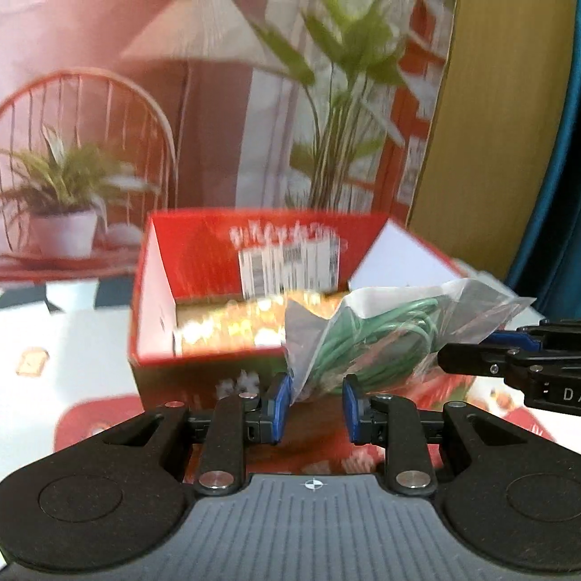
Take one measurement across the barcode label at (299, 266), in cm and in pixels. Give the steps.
Real size ≈ 12.9 cm
Edge pixels: (240, 271), (338, 263)
Size in pixels = sqrt((338 - 240)^2 + (271 - 263)^2) = 98 px
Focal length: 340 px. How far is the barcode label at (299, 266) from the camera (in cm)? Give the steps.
Depth = focal length * real size / size in pixels = 340 * 12.9 / 98 = 44.8 cm
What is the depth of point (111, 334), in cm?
33.9
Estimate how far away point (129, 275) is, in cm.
56.9
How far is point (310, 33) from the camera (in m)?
0.436
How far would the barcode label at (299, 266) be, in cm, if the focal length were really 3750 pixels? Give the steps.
Depth = focal length * real size / size in pixels = 3750 * 12.9 / 98 = 493.6 cm
